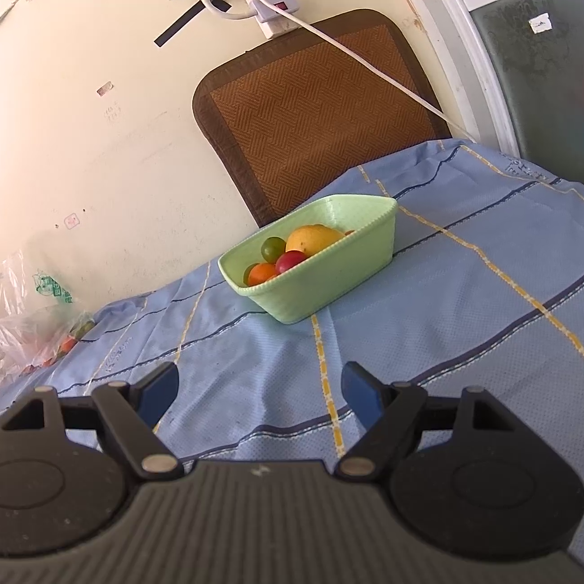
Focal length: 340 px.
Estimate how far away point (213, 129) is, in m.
0.480
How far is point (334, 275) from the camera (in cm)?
28.0
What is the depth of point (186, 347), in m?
0.361
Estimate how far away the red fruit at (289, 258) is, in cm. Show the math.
True span ≈ 2.6 cm
Edges: (275, 267), (302, 252)
Span in the image = sqrt((302 - 275)^2 + (267 - 252)^2) = 31 px
Distance = focal length * true span / span in the image = 340 * 2.6 / 31 = 28.5 cm
